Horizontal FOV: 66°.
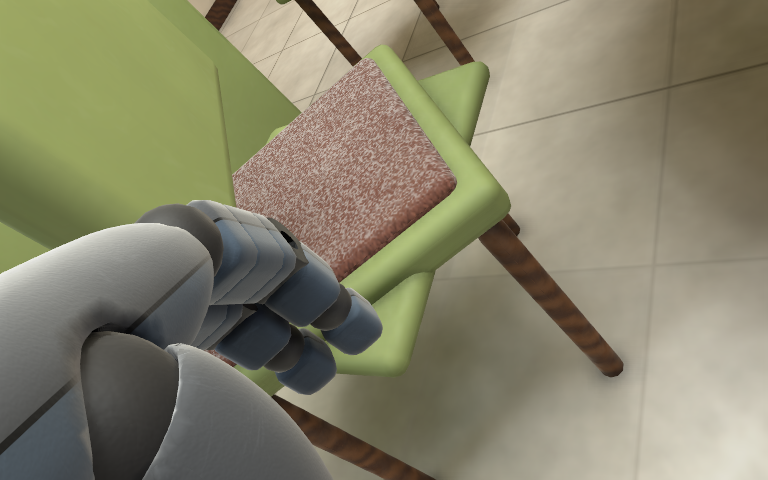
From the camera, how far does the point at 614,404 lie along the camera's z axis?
34.76 inches

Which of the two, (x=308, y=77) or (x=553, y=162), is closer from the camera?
(x=553, y=162)

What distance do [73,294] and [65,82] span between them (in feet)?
1.07

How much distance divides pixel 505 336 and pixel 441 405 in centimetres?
16.9

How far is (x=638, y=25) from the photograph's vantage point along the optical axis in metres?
1.29

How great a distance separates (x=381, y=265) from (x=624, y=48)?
3.106ft

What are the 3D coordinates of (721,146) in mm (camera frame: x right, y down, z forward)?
(574, -159, 1009)

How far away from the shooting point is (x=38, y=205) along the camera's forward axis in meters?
0.29

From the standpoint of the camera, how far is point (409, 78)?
810 millimetres

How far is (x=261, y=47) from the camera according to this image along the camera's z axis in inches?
107.65

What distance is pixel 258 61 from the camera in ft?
8.71

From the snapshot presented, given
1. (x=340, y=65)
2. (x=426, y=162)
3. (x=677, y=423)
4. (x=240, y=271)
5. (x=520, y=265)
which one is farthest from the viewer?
(x=340, y=65)

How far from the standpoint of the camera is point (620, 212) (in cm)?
106.0

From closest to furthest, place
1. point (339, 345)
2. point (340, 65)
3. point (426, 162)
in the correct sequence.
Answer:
point (339, 345) < point (426, 162) < point (340, 65)

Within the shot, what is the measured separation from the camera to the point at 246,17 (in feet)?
10.32

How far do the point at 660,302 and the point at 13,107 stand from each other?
898 mm

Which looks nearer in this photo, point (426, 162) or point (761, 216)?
point (426, 162)

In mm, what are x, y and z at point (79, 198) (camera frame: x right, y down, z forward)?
(-153, -21, 297)

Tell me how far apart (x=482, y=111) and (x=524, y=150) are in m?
0.22

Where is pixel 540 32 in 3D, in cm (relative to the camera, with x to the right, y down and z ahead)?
(39.5, -52.4, 149.7)

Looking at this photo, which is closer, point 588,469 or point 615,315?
point 588,469

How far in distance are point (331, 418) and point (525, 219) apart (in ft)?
1.85

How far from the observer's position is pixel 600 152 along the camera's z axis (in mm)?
1164
